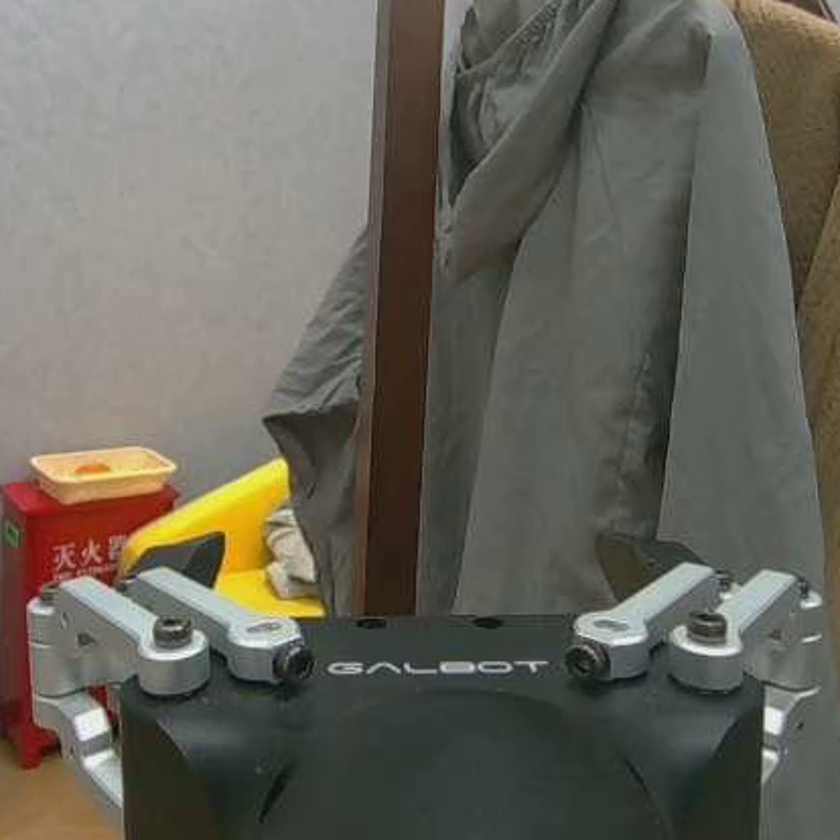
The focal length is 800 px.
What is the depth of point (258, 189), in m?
2.150
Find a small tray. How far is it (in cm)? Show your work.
Location: (116, 473)
Edges: (39, 481), (176, 467)
Size in pixels = sqrt((176 - 39)**2 + (481 - 467)**2) = 138 px
Real size ~ 29.6 cm
Depth = focal length * real size / size in pixels = 800 * 29.6 / 138 = 171.6 cm
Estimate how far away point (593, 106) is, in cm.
40.4
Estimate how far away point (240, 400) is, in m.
2.182
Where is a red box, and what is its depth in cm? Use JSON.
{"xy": [53, 540], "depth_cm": 168.0}
